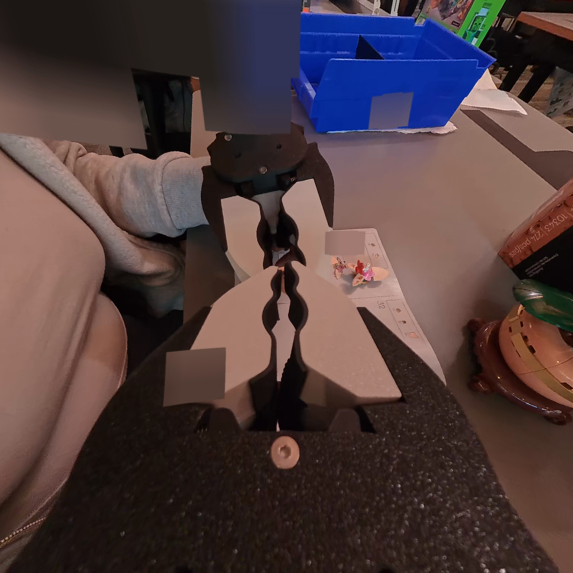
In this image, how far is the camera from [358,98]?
38.1 cm

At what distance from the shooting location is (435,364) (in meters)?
0.212

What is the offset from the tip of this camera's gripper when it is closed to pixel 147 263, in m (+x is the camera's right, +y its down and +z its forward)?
(-0.164, -0.018, 0.143)

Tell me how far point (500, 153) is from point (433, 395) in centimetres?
56.9

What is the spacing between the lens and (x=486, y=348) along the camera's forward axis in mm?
202

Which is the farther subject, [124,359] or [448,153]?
[448,153]

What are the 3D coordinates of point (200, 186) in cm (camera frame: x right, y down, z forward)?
(-9.0, -10.4, 25.1)

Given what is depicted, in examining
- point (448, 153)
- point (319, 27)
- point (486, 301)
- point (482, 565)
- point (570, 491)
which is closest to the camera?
point (482, 565)

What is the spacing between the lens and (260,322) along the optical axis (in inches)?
3.46

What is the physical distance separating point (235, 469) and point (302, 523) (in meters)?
0.015

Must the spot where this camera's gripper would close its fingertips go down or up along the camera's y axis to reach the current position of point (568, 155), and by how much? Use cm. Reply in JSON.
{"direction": "up", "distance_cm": 23.0}

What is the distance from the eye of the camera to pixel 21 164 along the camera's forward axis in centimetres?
18.7

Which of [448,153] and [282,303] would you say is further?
[448,153]

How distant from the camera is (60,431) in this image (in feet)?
0.573

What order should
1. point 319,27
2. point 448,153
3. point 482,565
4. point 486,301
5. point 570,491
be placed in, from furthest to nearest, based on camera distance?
point 319,27 > point 448,153 > point 486,301 > point 570,491 > point 482,565

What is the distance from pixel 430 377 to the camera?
0.226 ft

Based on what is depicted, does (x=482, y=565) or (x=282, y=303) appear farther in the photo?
(x=282, y=303)

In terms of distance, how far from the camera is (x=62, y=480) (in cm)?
17.5

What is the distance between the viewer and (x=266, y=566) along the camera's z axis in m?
0.037

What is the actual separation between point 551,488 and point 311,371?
0.793 ft

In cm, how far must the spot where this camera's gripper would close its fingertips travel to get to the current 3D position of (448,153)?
45.0

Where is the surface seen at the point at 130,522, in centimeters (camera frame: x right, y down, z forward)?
(-2.6, 4.0, 4.1)

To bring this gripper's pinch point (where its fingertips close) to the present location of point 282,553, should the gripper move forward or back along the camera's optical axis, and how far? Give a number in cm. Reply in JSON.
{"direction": "back", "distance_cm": 10.6}

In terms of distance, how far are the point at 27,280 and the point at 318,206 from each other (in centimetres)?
19.8

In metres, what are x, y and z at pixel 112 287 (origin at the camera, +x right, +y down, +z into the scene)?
(-0.228, 0.001, 0.315)

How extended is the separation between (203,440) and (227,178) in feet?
0.542

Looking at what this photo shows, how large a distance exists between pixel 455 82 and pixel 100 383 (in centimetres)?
62.6
